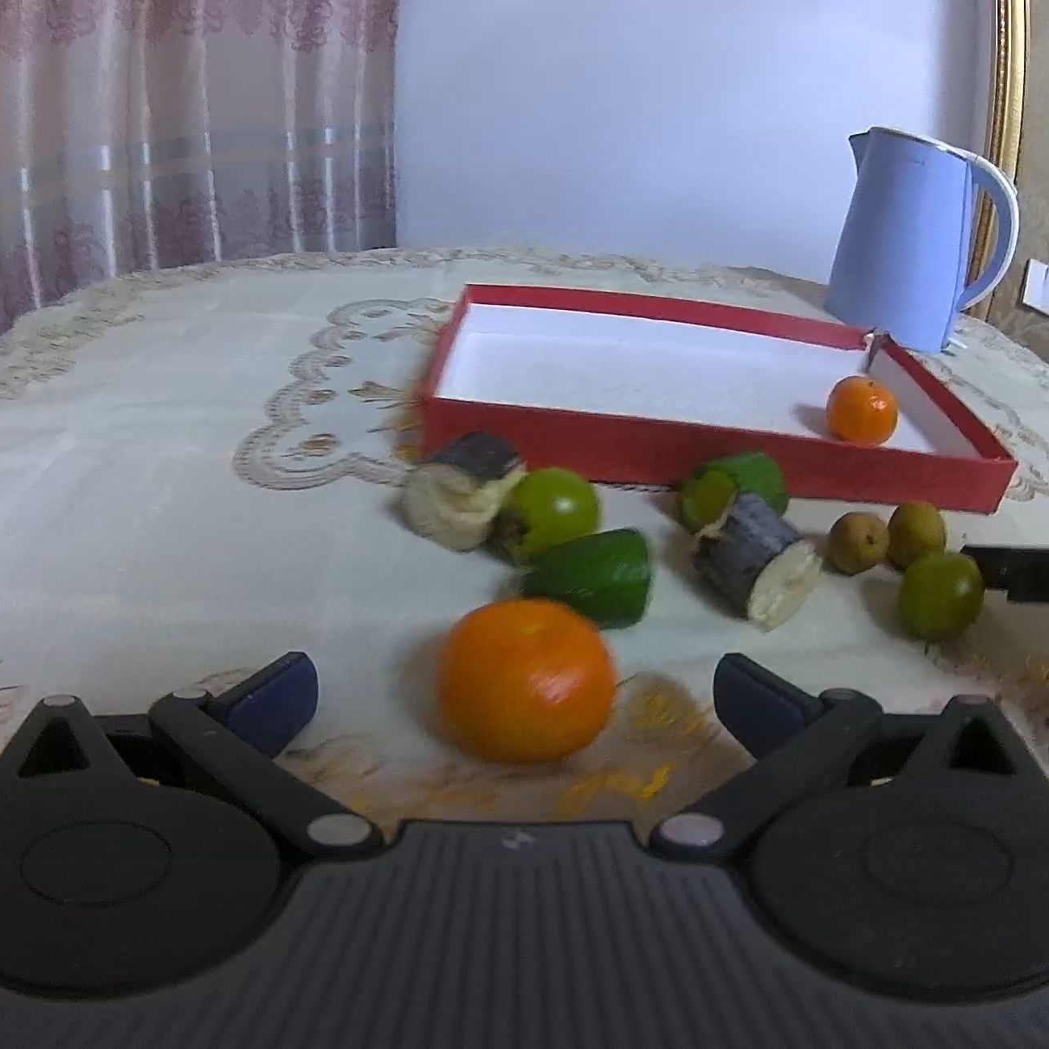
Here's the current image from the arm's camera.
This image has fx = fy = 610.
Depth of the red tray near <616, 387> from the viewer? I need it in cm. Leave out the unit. 33
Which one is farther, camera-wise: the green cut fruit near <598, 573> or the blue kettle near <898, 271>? blue kettle
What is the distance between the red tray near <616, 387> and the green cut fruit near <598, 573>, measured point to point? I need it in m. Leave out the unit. 0.18
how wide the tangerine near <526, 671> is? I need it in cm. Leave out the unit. 4
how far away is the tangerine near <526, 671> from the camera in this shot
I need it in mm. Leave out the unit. 127
